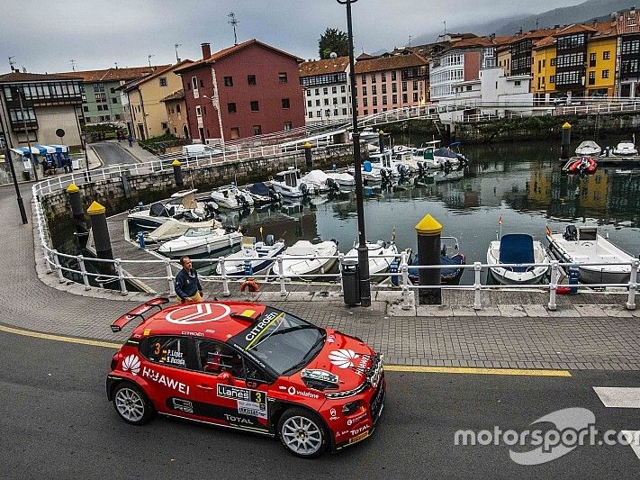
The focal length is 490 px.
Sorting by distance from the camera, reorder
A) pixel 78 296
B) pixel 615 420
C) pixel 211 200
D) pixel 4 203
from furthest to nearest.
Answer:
pixel 211 200
pixel 4 203
pixel 78 296
pixel 615 420

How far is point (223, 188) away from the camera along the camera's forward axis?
40.8 meters

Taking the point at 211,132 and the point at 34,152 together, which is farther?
the point at 211,132

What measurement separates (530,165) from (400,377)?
162 feet

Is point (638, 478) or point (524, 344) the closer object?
point (638, 478)

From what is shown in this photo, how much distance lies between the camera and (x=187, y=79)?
6060 cm

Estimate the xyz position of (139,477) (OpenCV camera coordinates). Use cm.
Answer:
(-235, 310, 635)

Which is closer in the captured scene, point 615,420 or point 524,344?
point 615,420

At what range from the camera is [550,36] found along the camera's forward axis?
7950 cm

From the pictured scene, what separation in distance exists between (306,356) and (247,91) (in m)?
53.7

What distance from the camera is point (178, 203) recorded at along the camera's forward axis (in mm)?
39389

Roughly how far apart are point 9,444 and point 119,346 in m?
3.22

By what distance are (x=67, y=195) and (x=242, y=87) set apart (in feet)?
89.2

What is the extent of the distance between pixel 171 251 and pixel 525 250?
16.6 metres

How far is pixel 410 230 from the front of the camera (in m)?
30.8

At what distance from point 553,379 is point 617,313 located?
3372 mm

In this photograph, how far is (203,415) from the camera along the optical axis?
6993 mm

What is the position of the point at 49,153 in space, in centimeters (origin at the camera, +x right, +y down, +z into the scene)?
(-2447, -783, 4383)

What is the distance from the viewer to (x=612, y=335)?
30.8 ft

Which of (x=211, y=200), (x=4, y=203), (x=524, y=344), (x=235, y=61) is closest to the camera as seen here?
(x=524, y=344)

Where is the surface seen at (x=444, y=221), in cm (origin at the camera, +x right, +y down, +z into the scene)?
(818, -125, 3246)

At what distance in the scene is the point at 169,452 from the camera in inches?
268

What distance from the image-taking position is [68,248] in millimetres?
29260
